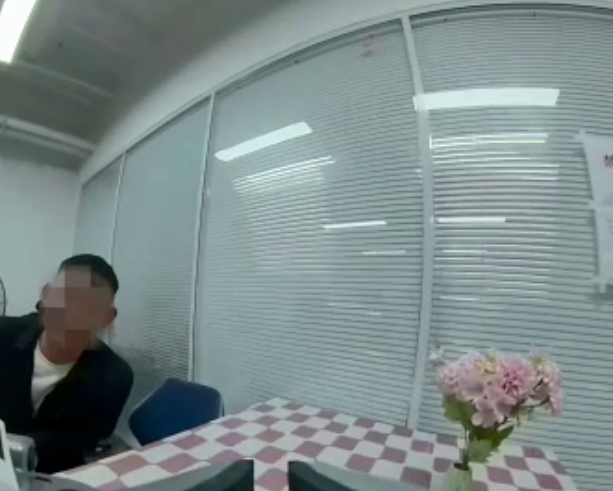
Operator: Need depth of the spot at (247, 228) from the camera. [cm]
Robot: Roughly 130 centimeters
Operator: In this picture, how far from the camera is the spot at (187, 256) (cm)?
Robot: Roughly 148 centimeters
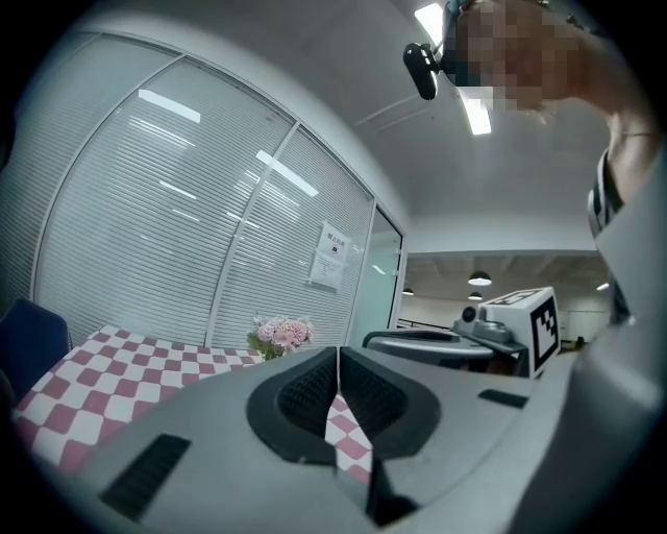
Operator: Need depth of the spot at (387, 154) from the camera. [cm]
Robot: Roughly 194 centimeters
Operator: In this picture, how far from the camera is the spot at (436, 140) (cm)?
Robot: Roughly 163 centimeters
